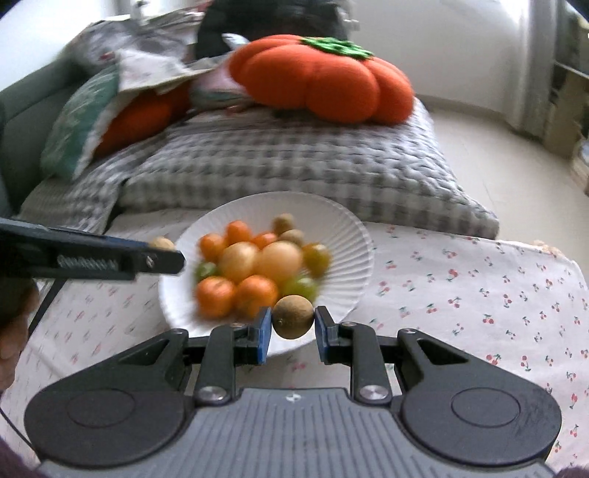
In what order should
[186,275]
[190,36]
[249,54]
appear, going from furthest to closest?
[190,36] > [249,54] > [186,275]

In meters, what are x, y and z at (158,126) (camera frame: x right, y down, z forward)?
(-0.319, -0.295, 0.551)

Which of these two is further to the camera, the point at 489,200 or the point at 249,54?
the point at 489,200

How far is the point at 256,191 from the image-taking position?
14.50 inches

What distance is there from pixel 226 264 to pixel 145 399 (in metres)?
0.21

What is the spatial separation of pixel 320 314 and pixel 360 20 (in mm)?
2293

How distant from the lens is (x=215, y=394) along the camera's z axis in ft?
0.18

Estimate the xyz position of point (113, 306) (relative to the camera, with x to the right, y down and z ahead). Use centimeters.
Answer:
(-23.3, 7.4, 29.5)

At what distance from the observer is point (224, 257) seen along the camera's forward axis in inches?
10.24

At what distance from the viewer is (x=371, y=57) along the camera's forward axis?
0.42m

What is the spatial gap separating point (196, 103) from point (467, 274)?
643mm

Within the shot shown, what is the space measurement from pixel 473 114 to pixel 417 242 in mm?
2223

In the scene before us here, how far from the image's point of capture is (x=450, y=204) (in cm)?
30.6

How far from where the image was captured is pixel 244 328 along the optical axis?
4.04 inches

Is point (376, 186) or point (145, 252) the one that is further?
point (376, 186)

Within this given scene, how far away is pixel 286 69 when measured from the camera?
35.5 centimetres

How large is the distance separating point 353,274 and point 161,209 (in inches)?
13.44

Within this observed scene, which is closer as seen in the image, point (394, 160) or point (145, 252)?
point (145, 252)

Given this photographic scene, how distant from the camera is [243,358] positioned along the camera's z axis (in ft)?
0.30

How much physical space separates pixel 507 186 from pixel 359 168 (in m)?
1.20

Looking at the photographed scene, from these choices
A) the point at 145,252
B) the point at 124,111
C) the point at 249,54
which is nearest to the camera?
the point at 145,252

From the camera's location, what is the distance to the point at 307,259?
0.26m

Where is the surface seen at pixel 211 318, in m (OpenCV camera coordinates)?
(-0.074, 0.063, 0.237)
